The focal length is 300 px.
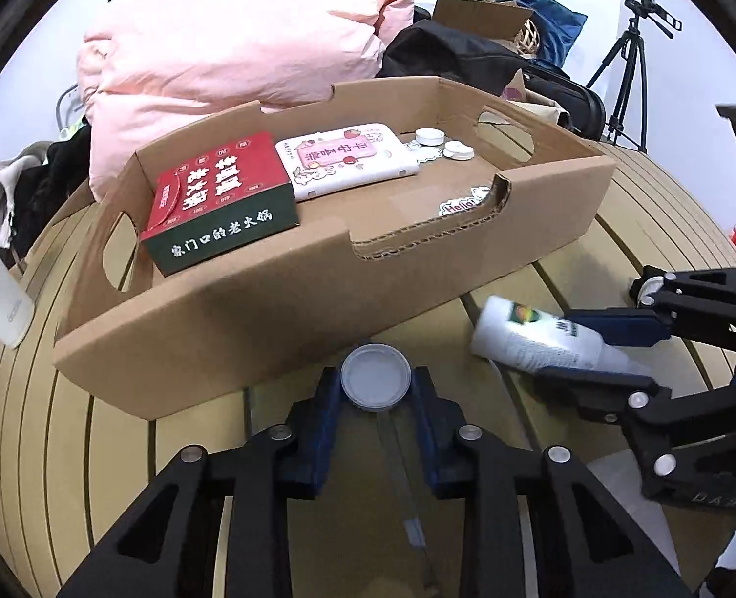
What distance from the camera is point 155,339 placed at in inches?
3.17

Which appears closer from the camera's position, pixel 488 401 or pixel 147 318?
pixel 147 318

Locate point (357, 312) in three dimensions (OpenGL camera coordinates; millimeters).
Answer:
(-4, -6, -123)

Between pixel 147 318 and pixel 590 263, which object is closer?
pixel 147 318

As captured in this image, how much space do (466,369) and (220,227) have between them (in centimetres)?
16.0

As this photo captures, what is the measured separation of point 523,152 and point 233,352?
344 millimetres

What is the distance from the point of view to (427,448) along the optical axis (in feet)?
0.253

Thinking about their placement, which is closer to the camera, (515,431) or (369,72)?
(515,431)

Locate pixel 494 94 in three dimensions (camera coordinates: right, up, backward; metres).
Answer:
(0.187, 0.308, -0.345)

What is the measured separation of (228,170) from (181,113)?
145 millimetres

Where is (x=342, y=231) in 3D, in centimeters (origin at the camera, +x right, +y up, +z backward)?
(-0.8, 2.0, -8.8)

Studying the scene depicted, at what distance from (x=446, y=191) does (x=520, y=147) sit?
170 mm

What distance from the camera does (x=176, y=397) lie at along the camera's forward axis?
0.109 m

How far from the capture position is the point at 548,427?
0.361ft

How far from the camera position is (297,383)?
0.131 meters

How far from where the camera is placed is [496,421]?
0.115 m

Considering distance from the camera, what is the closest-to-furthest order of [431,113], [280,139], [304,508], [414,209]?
[304,508], [414,209], [280,139], [431,113]

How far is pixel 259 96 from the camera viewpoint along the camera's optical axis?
0.247 meters

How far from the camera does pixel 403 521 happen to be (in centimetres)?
9.3

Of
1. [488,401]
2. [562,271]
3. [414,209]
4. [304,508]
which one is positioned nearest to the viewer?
[304,508]

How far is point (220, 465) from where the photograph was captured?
0.064 meters

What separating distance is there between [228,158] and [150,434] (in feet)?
0.656

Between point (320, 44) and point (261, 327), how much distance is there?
0.303 meters
